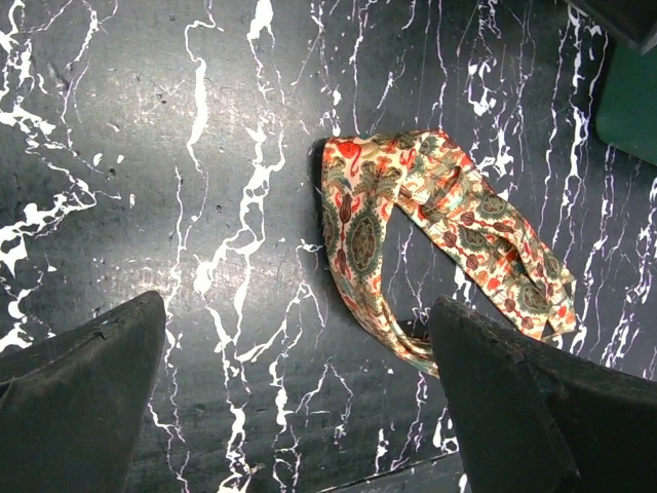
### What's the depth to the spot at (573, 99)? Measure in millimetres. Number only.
414

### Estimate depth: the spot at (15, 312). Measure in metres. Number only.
0.23

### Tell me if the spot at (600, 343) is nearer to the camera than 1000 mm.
yep

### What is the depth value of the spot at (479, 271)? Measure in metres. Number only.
0.39

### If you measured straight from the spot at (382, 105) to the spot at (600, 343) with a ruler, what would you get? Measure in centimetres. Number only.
40

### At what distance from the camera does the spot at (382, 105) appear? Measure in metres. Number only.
0.32

